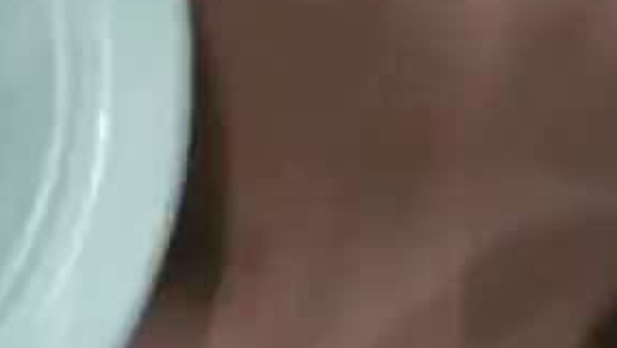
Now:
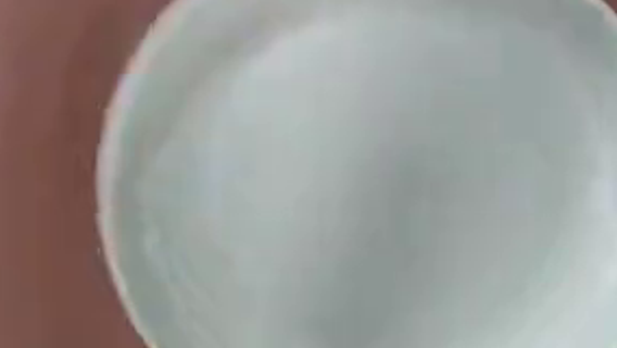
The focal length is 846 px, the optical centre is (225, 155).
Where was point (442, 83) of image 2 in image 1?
out of view
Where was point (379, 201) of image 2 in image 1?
out of view
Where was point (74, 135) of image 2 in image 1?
out of view
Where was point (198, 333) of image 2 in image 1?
out of view
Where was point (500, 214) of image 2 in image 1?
out of view
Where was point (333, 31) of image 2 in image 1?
out of view
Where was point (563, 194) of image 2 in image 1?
out of view
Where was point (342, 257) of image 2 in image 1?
out of view
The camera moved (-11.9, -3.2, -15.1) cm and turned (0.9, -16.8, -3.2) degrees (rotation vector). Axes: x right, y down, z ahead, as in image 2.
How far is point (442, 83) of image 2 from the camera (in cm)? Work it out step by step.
Match in image 1: out of view, so can't triangulate
Depth ≈ 30.4 cm
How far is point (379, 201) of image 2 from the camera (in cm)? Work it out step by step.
Match in image 1: out of view, so can't triangulate
Depth ≈ 31.9 cm
